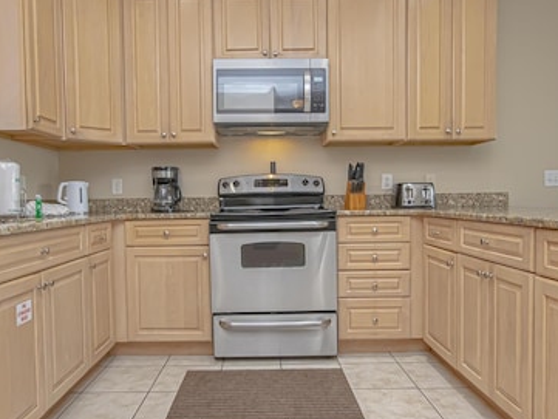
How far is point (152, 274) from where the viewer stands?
266 centimetres

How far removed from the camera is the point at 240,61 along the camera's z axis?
9.30 feet

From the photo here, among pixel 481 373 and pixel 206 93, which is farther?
pixel 206 93

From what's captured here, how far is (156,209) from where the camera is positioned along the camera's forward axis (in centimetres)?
300

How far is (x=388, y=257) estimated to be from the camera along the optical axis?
2748 mm

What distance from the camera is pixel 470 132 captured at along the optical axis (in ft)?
9.72

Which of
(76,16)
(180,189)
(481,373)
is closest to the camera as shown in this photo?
(481,373)

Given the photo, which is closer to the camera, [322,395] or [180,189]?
[322,395]

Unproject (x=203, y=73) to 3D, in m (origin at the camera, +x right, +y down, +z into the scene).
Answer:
(-0.52, -0.92, 2.87)

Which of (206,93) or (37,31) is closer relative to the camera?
(37,31)

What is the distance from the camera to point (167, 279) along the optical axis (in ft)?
8.75

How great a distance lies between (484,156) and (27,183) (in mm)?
3238

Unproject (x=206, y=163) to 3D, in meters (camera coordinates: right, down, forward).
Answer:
(-0.56, -0.35, 3.20)

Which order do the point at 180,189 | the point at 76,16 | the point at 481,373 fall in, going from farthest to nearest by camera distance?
1. the point at 180,189
2. the point at 76,16
3. the point at 481,373

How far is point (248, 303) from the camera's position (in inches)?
104

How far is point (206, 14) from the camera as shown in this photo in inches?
112

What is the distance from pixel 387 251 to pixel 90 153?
2263mm

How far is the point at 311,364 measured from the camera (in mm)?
2595

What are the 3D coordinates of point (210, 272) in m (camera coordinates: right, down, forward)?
(-0.43, 0.40, 2.64)

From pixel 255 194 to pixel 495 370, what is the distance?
5.89ft

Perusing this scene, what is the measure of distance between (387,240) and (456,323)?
67cm

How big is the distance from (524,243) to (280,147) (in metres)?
1.89

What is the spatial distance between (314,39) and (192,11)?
33.1 inches
